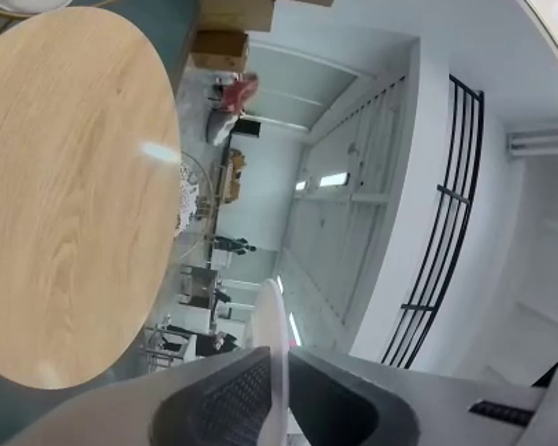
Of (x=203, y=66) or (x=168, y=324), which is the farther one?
(x=168, y=324)

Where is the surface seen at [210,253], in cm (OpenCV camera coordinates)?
(-219.4, 96.5, 637.6)

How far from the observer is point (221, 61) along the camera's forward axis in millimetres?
2428

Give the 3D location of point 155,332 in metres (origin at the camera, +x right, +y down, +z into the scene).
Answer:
(-1.647, 1.411, 2.273)

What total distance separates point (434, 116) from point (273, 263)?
6016 mm

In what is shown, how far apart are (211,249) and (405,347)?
5691mm

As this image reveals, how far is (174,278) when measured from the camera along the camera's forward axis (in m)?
3.593

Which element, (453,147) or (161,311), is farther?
(161,311)

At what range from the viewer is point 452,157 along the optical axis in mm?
2060

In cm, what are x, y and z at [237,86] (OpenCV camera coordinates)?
(-78.4, -265.9, 366.5)

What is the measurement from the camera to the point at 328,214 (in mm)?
4120

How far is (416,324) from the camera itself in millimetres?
2281

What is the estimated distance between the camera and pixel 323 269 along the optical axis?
12.499ft

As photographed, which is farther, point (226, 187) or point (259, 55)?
point (226, 187)

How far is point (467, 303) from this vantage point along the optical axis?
7.965 feet

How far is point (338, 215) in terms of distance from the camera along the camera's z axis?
3.702 m

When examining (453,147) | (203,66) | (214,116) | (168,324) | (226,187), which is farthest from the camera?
(226,187)

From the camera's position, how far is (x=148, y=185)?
386mm

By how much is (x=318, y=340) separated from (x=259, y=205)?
446.5 cm

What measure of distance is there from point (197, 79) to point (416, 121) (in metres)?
3.023

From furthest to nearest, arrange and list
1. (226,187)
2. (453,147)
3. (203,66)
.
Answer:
1. (226,187)
2. (203,66)
3. (453,147)

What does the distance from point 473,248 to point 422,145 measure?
1831mm

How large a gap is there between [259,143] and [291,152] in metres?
1.008
